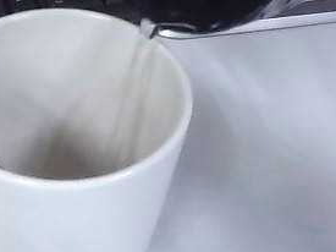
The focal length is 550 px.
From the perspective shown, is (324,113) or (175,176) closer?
(175,176)

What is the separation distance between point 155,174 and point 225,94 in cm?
20.1

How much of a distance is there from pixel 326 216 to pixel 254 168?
4.8 cm

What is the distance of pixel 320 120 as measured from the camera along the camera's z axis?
36.3cm

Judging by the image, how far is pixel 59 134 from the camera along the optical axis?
24.9 cm

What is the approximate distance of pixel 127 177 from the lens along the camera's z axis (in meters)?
0.163

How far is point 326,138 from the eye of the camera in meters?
0.353

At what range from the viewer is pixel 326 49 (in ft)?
1.356

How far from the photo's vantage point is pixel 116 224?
0.598ft

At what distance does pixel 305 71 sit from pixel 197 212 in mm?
148

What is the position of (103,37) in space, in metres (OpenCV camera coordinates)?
(-0.025, -0.034, 0.211)

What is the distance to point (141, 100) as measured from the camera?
0.705 ft

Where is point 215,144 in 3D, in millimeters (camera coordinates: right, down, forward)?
(29, 11, 337)

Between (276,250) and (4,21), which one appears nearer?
(4,21)

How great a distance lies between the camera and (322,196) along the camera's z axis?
0.322m

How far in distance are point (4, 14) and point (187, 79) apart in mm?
200

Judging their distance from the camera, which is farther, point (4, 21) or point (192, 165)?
point (192, 165)

